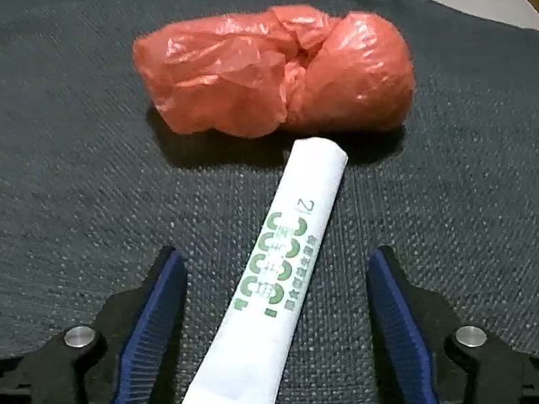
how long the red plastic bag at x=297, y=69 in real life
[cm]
9.4 cm

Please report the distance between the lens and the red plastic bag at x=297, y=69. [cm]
14.0 cm

